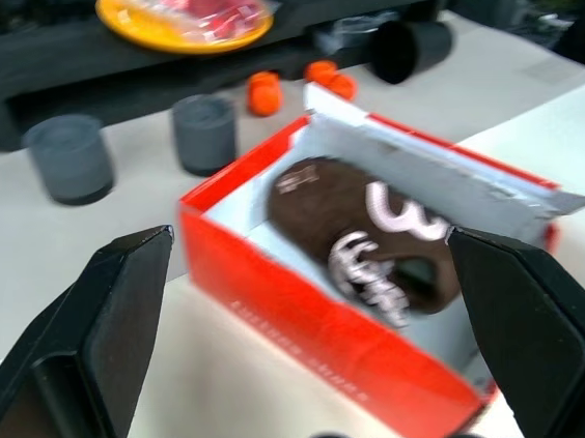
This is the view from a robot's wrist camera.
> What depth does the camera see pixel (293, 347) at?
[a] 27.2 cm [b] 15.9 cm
[a] 27.2 cm
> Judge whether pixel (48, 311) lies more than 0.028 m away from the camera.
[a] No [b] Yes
[b] Yes
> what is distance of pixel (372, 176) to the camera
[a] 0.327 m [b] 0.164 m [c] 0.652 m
[a] 0.327 m
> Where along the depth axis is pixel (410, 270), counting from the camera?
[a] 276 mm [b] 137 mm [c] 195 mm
[a] 276 mm
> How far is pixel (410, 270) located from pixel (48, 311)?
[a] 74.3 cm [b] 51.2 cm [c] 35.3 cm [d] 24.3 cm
[d] 24.3 cm
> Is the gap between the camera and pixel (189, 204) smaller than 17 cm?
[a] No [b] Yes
[a] No
